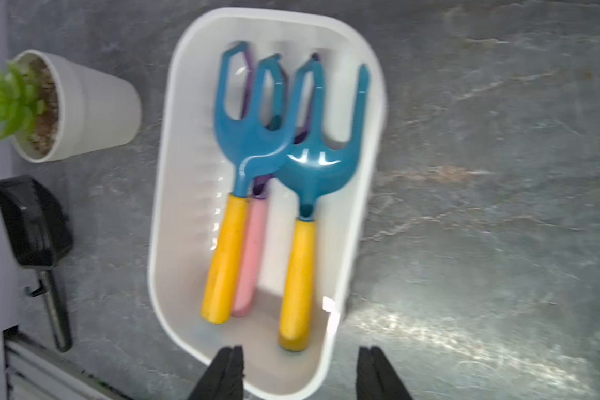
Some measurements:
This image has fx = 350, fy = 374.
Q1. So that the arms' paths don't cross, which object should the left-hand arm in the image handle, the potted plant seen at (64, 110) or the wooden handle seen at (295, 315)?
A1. the potted plant

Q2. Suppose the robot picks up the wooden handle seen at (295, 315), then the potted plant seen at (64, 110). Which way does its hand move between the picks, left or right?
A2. left

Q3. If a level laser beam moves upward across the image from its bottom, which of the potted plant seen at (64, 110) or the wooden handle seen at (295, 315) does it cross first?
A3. the wooden handle

